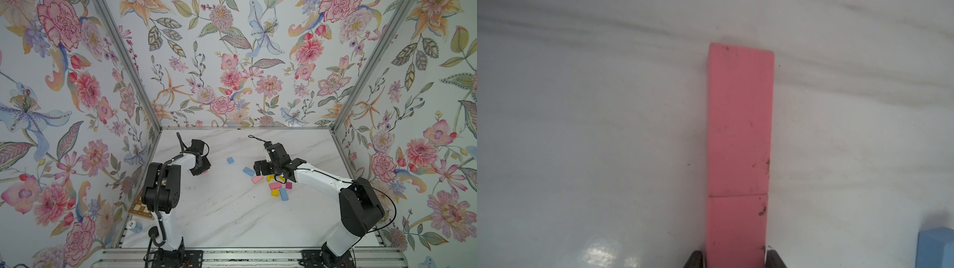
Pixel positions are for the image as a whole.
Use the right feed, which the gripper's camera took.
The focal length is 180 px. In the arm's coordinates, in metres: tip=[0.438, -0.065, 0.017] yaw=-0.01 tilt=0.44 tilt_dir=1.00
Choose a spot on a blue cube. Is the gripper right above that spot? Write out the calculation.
Blue cube: pixel (944, 261)
Spot straight below the gripper: (734, 261)
Error right in the image ≈ 0.141 m
Error up in the image ≈ -0.016 m
Image right, in the arm's axes = (cos(yaw), sin(yaw)) = (cos(-0.01), sin(-0.01)) = (1.000, -0.010)
Image up, in the arm's axes = (-sin(yaw), cos(yaw)) = (0.010, 1.000)
Move = error right * image right + error up * image up = 0.141 * (1.000, -0.010) + (-0.016) * (0.010, 1.000) = (0.141, -0.017) m
Target = tip + move = (0.438, -0.065) + (0.141, -0.017) = (0.579, -0.082) m
Length of the move = sqrt(0.141^2 + (-0.017)^2) = 0.142 m
Lined up (within 0.02 m)? 0.142 >= 0.02, so no
